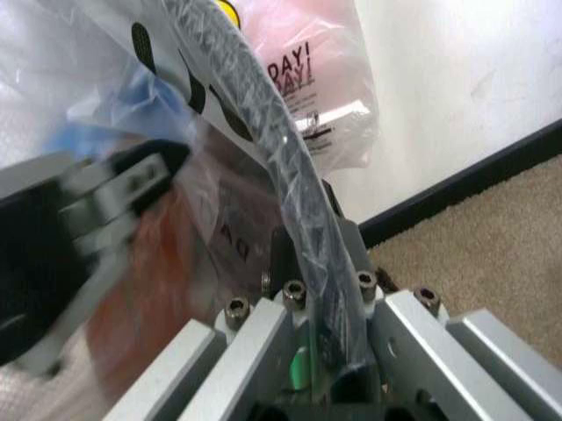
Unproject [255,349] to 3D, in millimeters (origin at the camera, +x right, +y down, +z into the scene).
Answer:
(-6, 26, 71)

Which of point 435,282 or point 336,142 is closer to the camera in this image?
point 336,142

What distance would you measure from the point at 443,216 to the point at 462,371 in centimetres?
49.2

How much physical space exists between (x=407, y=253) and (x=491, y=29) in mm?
267

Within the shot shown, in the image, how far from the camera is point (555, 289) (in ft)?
1.227

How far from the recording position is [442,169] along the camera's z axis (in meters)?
0.461

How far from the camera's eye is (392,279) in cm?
47.6

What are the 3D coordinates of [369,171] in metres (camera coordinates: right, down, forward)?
(0.143, -0.048, 0.448)

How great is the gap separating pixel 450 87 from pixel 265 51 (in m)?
0.268

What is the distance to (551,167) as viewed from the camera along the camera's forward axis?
0.456m

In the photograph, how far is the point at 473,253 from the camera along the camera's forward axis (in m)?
0.439

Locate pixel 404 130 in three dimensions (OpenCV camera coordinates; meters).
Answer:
(0.186, -0.090, 0.418)

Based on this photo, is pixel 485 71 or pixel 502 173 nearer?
pixel 485 71

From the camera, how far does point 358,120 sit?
1.044 feet

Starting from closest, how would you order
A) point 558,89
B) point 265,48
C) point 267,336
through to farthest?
point 267,336
point 265,48
point 558,89

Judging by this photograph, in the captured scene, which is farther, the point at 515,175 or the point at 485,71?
the point at 515,175

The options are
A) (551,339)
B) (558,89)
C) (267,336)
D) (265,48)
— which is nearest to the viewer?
(267,336)

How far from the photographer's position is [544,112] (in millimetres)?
432

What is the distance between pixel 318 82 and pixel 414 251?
0.300 meters

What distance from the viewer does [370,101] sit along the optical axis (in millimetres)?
305

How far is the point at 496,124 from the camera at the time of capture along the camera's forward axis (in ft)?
1.417

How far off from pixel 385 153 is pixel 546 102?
24.7cm
